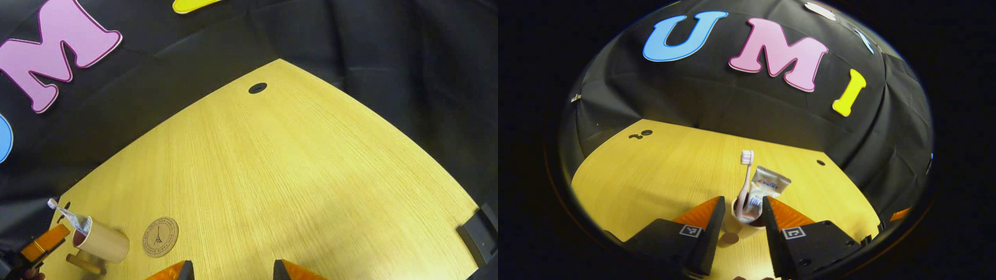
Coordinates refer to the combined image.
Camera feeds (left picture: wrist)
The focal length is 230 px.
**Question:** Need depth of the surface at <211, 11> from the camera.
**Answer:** 51.7 cm

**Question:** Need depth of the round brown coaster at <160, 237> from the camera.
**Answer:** 34.0 cm

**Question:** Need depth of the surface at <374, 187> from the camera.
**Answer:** 25.4 cm

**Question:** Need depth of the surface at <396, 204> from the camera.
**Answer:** 22.2 cm

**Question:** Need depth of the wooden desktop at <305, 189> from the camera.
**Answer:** 30.1 cm

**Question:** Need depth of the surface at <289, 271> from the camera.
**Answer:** 11.4 cm

